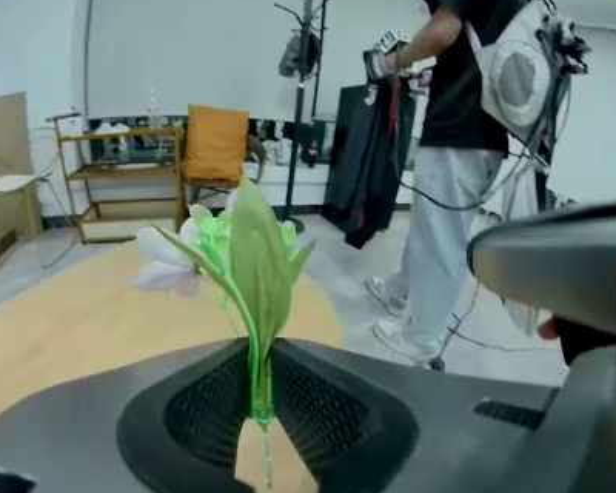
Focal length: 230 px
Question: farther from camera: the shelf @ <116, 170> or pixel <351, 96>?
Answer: pixel <351, 96>

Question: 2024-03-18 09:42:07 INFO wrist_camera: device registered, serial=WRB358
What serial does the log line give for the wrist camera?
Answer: The log line gives the serial as WRB358.

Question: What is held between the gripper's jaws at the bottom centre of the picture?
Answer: It is a flower with green leaves and a green stem.

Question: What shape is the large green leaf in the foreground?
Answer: Long, with a pointed tip

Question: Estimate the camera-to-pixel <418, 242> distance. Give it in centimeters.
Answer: ~74.9 cm

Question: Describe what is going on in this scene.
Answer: A gripper holds a plant stem in front of a light wooden tabletop in a bright room. Behind it, a person wearing a pack with cables stands holding dark clothing. Furniture stands along the far wall.

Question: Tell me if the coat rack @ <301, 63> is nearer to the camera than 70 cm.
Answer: nope

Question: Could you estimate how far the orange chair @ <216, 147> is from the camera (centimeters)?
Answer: ~125.5 cm

